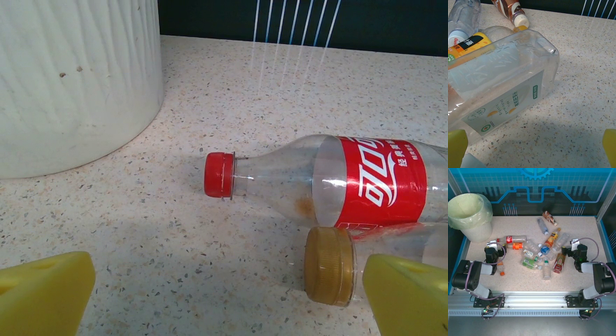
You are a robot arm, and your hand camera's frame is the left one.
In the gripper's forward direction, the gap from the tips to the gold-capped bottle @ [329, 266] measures 1 in.
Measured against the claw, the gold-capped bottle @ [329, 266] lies right.
